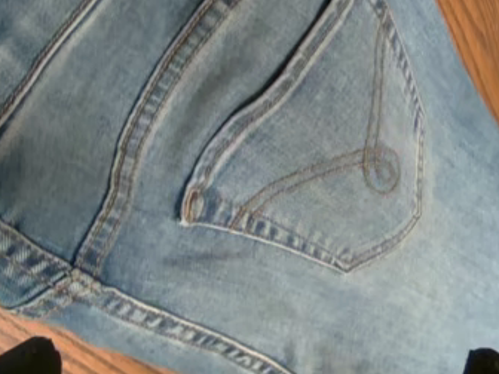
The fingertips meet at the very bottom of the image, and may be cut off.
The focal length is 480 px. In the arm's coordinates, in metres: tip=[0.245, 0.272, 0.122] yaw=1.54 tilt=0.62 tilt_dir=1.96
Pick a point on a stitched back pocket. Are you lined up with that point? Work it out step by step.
Stitched back pocket: at (306, 134)
Spot straight below the gripper: (88, 215)
Error right in the picture ≈ 0.114 m
Error up in the picture ≈ 0.030 m
Picture right, in the arm's axes = (cos(yaw), sin(yaw)) = (cos(1.54), sin(1.54)) = (0.031, 1.000)
Picture up, in the arm's axes = (-sin(yaw), cos(yaw)) = (-1.000, 0.031)
Move = error right * picture right + error up * picture up = 0.114 * (0.031, 1.000) + 0.030 * (-1.000, 0.031) = (-0.026, 0.115) m
Goal = tip + move = (0.245, 0.272) + (-0.026, 0.115) = (0.219, 0.387) m
Distance to move = sqrt((-0.026)^2 + 0.115^2) = 0.118 m
Lined up (within 0.02 m)? 0.118 >= 0.02, so no
